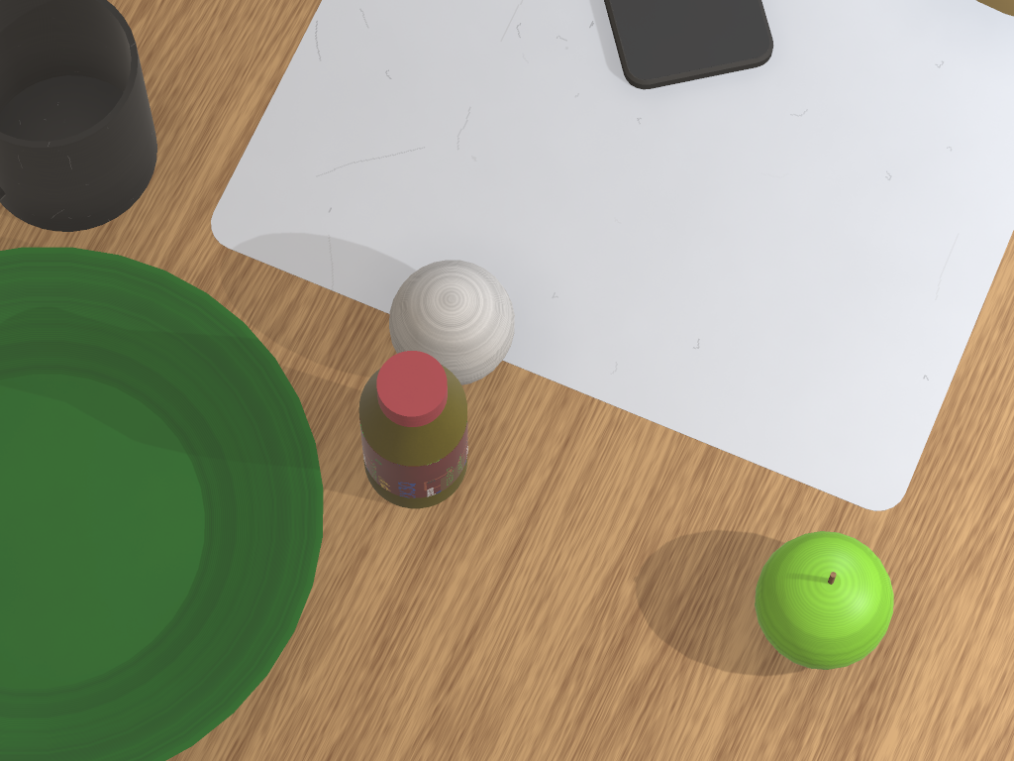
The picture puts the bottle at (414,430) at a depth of 1.3 m.
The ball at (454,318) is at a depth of 1.4 m.
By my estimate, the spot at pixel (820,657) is 1.4 m from the camera.
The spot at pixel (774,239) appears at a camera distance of 1.5 m.
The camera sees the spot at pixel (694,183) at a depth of 1.5 m.
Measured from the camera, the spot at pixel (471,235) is 1.5 m away.
